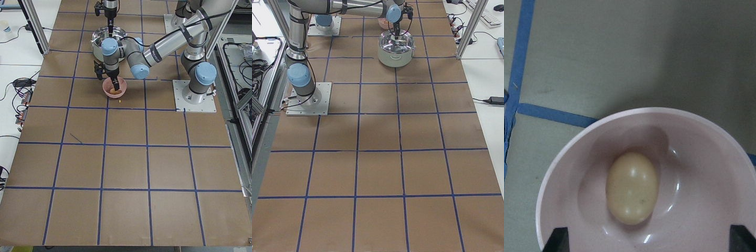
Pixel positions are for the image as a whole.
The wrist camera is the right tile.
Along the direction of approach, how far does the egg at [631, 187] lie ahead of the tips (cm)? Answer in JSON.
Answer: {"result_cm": 4.2}
